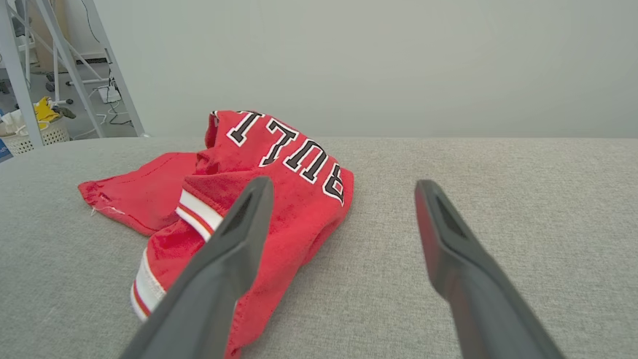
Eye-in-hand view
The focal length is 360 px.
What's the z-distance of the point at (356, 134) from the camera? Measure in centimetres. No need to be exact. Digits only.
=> 73
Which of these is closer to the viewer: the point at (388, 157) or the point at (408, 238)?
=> point at (408, 238)
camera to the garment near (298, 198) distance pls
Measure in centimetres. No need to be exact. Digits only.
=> 27
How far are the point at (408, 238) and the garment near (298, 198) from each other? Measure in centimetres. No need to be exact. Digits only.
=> 10
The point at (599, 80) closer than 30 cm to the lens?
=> no
